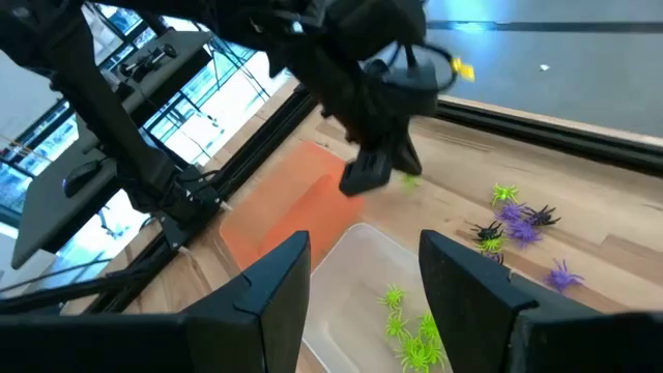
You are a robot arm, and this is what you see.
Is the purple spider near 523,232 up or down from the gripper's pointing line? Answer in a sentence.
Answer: In gripper coordinates, pointing straight at the purple spider near 523,232 requires the gripper to move down.
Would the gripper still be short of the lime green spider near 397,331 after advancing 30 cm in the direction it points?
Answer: no
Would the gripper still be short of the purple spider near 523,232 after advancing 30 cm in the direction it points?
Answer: no
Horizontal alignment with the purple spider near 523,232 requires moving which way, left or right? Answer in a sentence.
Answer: To line up with the purple spider near 523,232, the gripper must shift right.
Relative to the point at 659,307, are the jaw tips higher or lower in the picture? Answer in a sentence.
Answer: The jaw tips are higher in the picture.
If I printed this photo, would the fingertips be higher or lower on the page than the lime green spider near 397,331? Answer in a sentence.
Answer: The fingertips are higher in the photo.
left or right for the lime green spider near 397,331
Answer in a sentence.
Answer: Aligning the TCP with the lime green spider near 397,331 requires a shift to the right.
